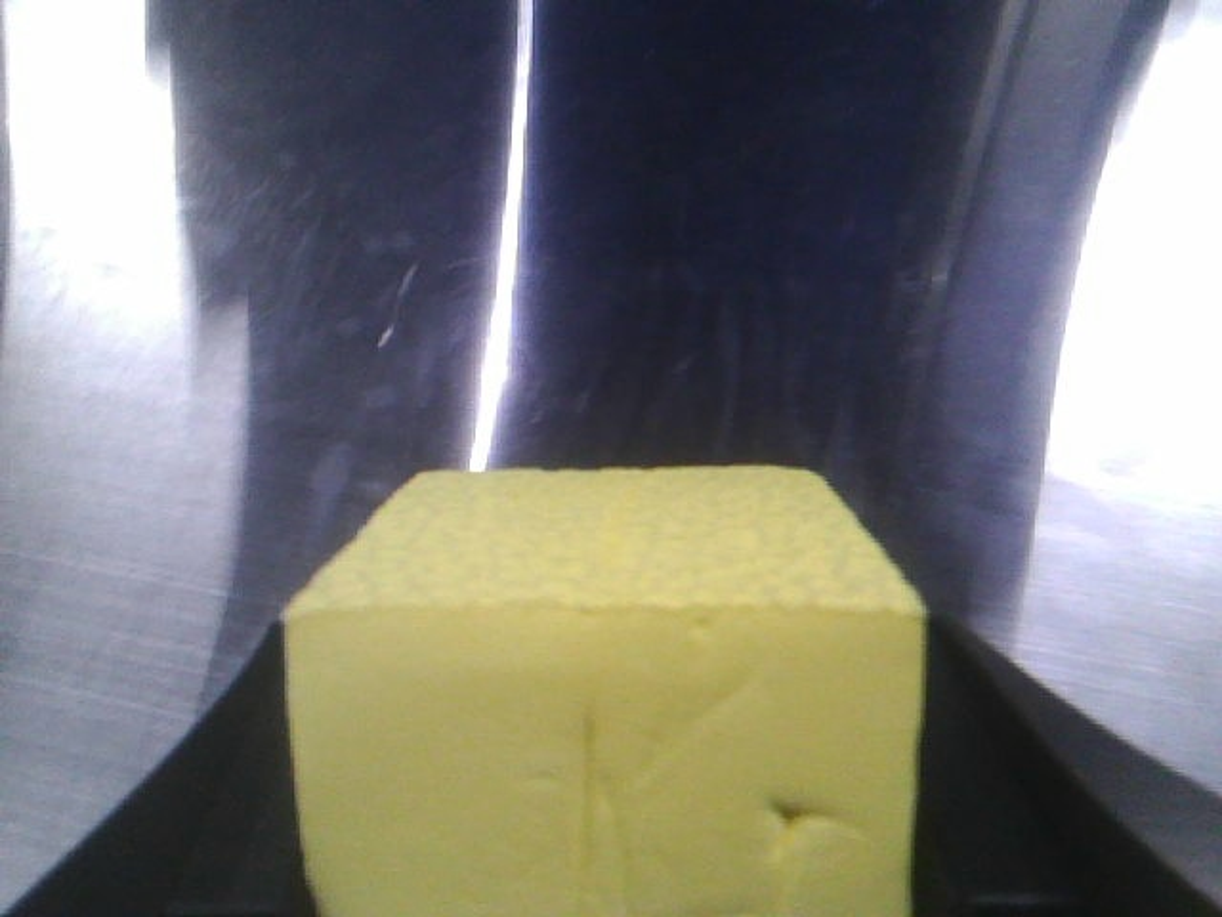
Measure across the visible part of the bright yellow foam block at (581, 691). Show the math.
Actual size ≈ 5.2 cm
Edge pixels: (289, 691), (921, 691)
Size in pixels = 921 − 289 = 632 px
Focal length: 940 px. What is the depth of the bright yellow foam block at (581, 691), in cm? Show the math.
Distance = focal length × actual size ÷ size in pixels = 940 × 5.2 ÷ 632 = 7.7 cm
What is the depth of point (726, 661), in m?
0.076
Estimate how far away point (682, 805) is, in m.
0.079
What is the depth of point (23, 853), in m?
0.226
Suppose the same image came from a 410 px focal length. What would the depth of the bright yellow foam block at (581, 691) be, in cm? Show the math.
Distance = focal length × actual size ÷ size in pixels = 410 × 5.2 ÷ 632 = 3.4 cm
